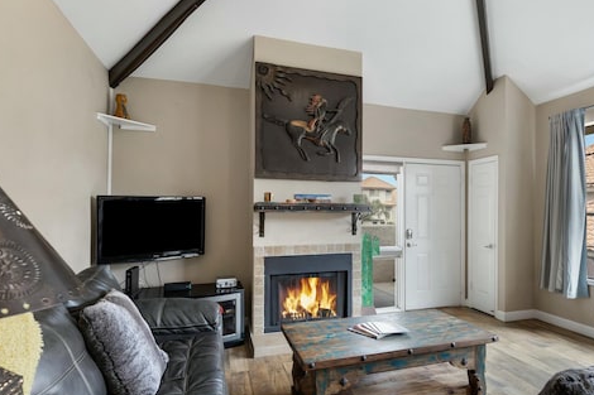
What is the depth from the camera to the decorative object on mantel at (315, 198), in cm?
349.7
